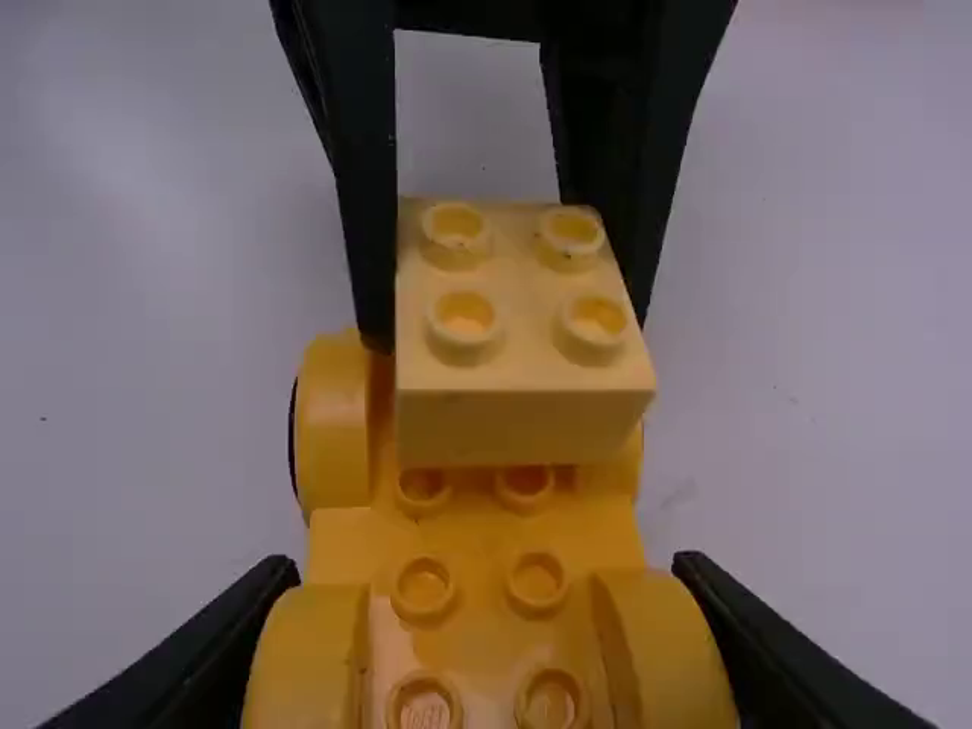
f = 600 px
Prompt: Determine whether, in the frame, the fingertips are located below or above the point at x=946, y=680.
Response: above

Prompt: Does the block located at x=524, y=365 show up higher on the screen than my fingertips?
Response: yes

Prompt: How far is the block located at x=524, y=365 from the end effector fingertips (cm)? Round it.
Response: 4 centimeters

